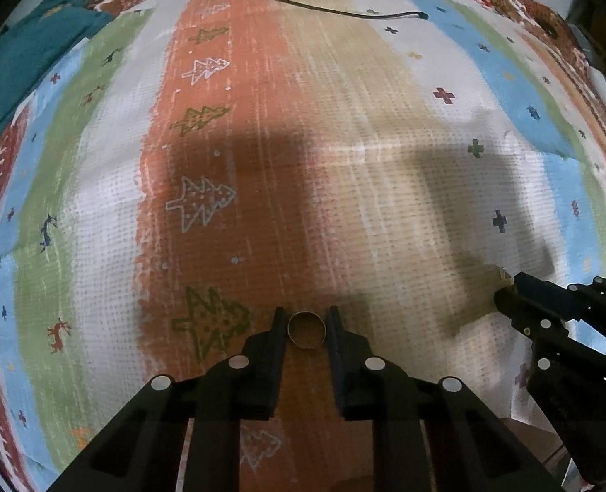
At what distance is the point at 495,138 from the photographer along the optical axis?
5.88 inches

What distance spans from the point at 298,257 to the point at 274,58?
16.5 cm

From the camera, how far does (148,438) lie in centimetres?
3.9

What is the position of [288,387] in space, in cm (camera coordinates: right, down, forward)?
(-0.7, 6.9, 11.0)

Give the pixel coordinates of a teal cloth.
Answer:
(24, 55)

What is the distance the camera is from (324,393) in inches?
4.36

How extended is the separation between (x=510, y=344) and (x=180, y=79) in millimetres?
316

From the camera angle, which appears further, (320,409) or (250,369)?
(320,409)

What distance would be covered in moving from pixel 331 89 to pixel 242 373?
0.18 m

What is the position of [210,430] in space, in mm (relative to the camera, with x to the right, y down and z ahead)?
(-22, 43, 45)

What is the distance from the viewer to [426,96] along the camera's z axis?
15.9 centimetres

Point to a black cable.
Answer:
(343, 13)

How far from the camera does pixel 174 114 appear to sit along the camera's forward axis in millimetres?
150

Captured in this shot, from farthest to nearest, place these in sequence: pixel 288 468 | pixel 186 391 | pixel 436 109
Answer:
pixel 436 109
pixel 288 468
pixel 186 391

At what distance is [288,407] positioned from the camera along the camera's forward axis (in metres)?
0.11

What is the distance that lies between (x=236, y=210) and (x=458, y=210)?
13.4 centimetres

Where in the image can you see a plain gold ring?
[307,330]

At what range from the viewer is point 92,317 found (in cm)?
11.4

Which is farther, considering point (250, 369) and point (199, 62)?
point (199, 62)

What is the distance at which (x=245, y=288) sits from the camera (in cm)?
12.3

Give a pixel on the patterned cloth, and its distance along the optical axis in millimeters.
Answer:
(343, 167), 142 millimeters
